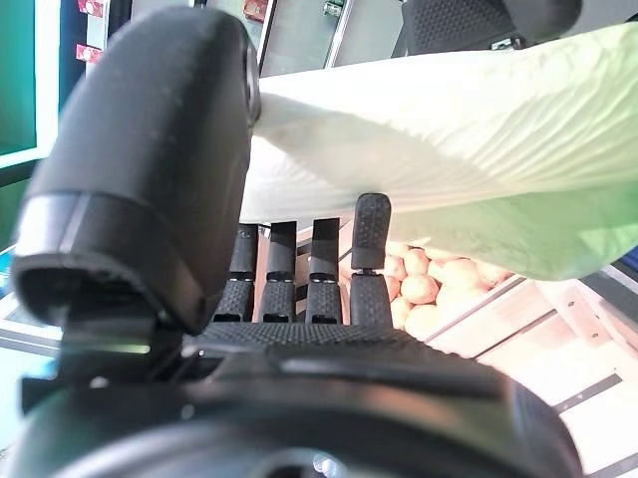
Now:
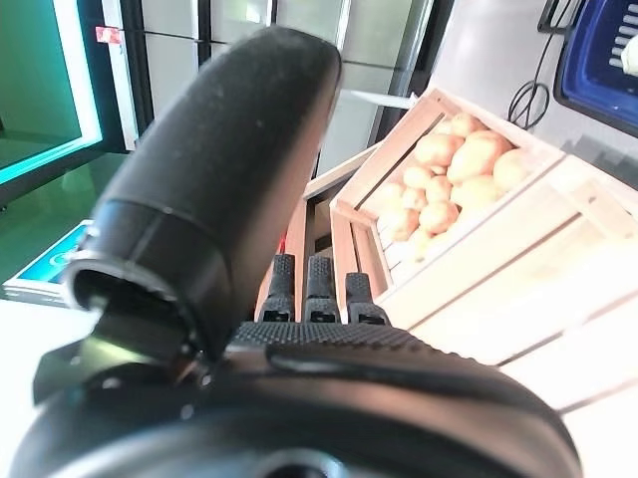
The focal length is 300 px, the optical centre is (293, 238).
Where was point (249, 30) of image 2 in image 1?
hidden
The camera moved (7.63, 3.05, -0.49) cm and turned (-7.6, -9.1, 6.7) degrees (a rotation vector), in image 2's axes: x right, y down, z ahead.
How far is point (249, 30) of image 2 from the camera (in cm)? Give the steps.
In image 1: hidden, so can't triangulate
Depth by eye ≈ 209.2 cm
